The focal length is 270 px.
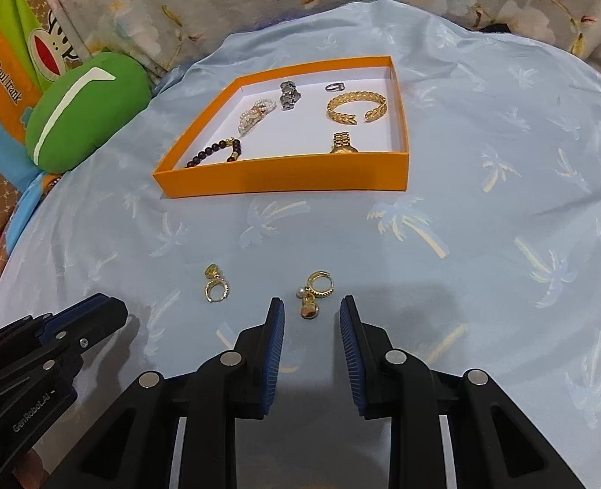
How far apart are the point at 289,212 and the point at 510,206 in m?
0.152

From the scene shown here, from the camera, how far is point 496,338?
0.101 m

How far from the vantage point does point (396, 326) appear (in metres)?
0.121

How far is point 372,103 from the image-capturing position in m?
0.241

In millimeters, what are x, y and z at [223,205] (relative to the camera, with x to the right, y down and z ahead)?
(-60, -30, 205)

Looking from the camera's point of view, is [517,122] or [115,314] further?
[517,122]

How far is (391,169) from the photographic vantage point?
6.21 inches

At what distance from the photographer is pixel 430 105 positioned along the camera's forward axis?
0.725 ft

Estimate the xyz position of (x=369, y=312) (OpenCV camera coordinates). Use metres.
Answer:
(0.034, 0.034, 0.130)

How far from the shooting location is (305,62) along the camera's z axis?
340 mm

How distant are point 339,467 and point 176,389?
7.7 cm

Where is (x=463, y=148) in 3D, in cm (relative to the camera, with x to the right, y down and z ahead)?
(13.0, -7.6, 18.1)

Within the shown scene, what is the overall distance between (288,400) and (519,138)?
0.273 metres

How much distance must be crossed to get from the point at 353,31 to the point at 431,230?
0.362 meters

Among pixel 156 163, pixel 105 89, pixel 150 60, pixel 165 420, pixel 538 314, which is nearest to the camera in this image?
pixel 165 420

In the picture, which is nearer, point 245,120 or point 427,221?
point 427,221

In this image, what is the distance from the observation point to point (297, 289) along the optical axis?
144 millimetres

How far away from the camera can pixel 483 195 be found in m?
0.151

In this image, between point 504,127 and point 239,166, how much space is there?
24.1cm

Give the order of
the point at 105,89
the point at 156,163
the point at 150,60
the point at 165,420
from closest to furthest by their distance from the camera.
the point at 165,420
the point at 156,163
the point at 105,89
the point at 150,60

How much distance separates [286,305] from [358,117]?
188 mm

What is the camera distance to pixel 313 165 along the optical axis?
16.9 cm

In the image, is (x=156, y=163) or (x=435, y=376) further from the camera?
(x=156, y=163)
